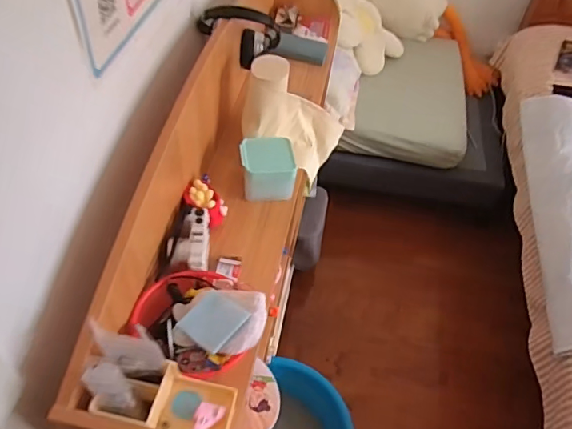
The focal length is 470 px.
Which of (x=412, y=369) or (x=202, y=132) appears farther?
(x=412, y=369)

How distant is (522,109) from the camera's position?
5.699 ft

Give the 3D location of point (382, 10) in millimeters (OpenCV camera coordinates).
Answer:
(403, -841, 2116)

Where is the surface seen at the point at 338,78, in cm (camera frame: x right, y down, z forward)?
(19.2, -49.4, 183.3)

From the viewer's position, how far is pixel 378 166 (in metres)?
1.875

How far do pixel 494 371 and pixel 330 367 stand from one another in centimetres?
59.9

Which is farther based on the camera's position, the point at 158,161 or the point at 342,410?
the point at 342,410

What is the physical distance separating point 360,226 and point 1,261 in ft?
4.931

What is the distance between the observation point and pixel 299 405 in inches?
48.65

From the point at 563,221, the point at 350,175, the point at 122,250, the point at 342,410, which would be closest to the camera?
the point at 122,250

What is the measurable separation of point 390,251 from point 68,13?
1.463m

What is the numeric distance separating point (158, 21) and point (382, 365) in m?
1.221

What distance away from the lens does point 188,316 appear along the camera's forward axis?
647mm

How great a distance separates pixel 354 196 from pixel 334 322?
1.742 ft

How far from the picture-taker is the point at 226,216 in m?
0.863

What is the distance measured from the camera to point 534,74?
1.862 metres

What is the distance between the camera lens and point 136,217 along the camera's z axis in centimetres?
61.5

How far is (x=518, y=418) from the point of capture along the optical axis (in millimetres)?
1559

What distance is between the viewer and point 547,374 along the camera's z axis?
1.171m

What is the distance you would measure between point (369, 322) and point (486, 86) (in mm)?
1195

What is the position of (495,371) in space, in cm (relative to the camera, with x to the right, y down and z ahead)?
(73.4, 56.0, 163.0)

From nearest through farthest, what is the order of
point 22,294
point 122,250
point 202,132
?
1. point 22,294
2. point 122,250
3. point 202,132

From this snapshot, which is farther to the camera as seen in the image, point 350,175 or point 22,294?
point 350,175
